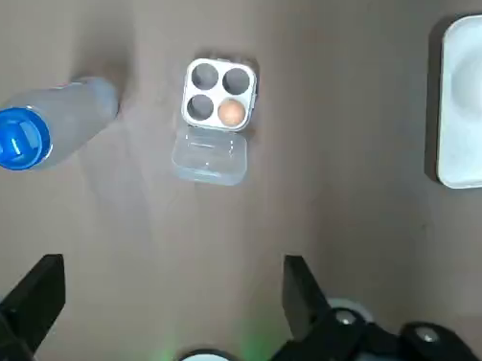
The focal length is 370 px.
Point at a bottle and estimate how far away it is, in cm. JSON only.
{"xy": [40, 126], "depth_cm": 37.1}
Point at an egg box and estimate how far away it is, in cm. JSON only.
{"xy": [218, 94], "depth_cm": 56.1}
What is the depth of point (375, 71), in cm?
56.7
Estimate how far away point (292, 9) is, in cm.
55.3
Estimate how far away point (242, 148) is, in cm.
55.7
